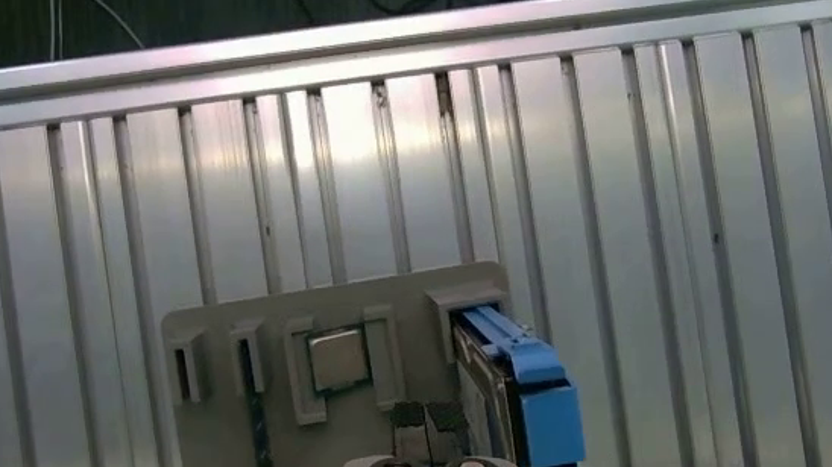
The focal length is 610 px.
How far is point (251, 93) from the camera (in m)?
0.373
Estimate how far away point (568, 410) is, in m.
0.212
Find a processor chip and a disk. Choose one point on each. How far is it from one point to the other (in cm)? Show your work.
Processor chip: pixel (336, 361), depth ≈ 35.0 cm
Disk: pixel (524, 387), depth ≈ 21.4 cm
Difference in the image plane ≈ 8.3 cm
Depth difference = 35.0 - 21.4 = 13.6 cm
Straight-line distance = √(difference in the image plane² + depth difference²) = √(8.3² + 13.6²) = 15.9 cm
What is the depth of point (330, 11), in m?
1.213
